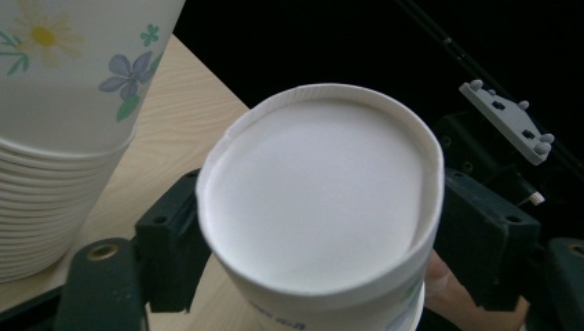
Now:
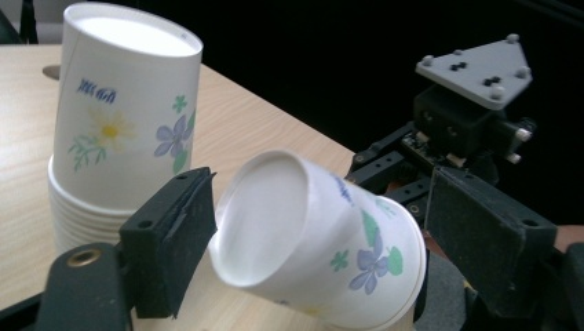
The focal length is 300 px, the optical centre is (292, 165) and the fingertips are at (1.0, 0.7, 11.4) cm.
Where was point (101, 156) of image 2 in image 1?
[20, 66]
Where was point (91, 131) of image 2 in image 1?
[14, 28]
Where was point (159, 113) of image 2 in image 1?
[120, 37]
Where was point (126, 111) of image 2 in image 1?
[75, 17]
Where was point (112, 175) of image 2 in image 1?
[31, 98]
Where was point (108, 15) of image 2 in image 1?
out of view
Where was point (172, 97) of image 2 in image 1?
[144, 23]
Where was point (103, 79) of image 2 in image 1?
out of view
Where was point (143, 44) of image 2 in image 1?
out of view
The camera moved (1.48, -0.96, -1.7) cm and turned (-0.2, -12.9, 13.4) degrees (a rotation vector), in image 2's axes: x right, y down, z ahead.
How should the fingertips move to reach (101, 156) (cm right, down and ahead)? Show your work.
Same point in image 1: (20, 66)
Lens distortion: small
With the camera's turn undone = (20, 66) rotated by (0.2, 12.9, -13.4) degrees = (111, 129)
Shift in y = 129 - 156 = -27 px
Pixels from centre = 129 - 165 = -36 px
Depth = (focal length · move down - pixels from centre · move ahead) / shift = (300 · (-0.96) - (-36) · (-1.7)) / (-27) = (-288 - 61.2) / (-27) = -349.2 / (-27) = 12.9 cm
Right of the camera = (x - centre x) · depth / focal length = (101 - 292) · 12.9 / 300 = -8.2 cm
Down from the camera = (y - centre y) · depth / focal length = (156 - 165) · 12.9 / 300 = -0.4 cm
Offset = (right, down, depth) - fingertips = (-8.2, -0.4, 12.9) - (1.0, 0.7, 11.4) = (-9.2, -1.1, 1.5) cm
Between the fingers? no
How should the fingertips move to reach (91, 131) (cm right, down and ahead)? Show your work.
Same point in image 1: (14, 28)
Lens distortion: small
With the camera's turn undone = (14, 28) rotated by (0.2, 12.9, -13.4) degrees = (100, 99)
Shift in y = 99 - 131 = -32 px
Pixels from centre = 99 - 165 = -66 px
Depth = (focal length · move down - pixels from centre · move ahead) / shift = (300 · (-0.96) - (-66) · (-1.7)) / (-32) = (-288 - 112.2) / (-32) = -400.2 / (-32) = 12.5 cm
Right of the camera = (x - centre x) · depth / focal length = (91 - 292) · 12.5 / 300 = -8.4 cm
Down from the camera = (y - centre y) · depth / focal length = (131 - 165) · 12.5 / 300 = -1.4 cm
Offset = (right, down, depth) - fingertips = (-8.4, -1.4, 12.5) - (1.0, 0.7, 11.4) = (-9.4, -2.1, 1.1) cm
Between the fingers? no
